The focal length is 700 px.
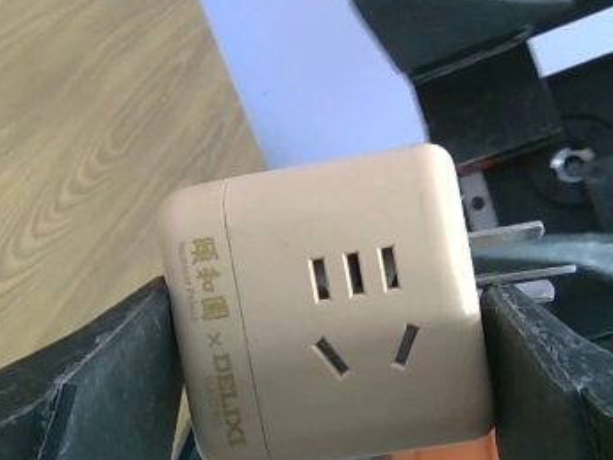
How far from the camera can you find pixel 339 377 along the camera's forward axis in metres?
0.125

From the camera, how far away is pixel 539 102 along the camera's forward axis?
25.7 centimetres

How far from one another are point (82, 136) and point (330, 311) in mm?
382

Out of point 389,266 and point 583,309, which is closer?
point 389,266

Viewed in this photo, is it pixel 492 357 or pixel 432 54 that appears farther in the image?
pixel 432 54

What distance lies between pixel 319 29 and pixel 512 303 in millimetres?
631

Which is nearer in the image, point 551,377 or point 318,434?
point 551,377

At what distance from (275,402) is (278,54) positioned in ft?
2.118

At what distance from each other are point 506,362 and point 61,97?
1.307 feet

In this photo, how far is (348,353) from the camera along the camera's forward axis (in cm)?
12.5

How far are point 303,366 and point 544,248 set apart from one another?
96 millimetres

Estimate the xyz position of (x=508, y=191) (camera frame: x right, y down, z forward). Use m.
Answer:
(0.079, -0.015, 0.265)

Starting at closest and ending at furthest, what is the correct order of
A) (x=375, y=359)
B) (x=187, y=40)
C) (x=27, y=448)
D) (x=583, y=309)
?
(x=27, y=448) < (x=375, y=359) < (x=583, y=309) < (x=187, y=40)

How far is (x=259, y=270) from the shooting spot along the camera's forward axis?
12.6 cm

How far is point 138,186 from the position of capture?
52.0 centimetres

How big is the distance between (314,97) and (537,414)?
679 millimetres

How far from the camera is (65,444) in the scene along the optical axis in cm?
8.9

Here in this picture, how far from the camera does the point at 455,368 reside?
12.3 cm

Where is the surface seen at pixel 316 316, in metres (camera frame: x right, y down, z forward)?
(0.002, 0.015, 0.125)

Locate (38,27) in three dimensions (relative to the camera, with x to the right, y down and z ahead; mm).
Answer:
(-167, -126, 445)

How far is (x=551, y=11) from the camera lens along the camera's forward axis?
239mm

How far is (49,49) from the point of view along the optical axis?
451 mm

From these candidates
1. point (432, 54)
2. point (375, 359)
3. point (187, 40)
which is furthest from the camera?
point (187, 40)
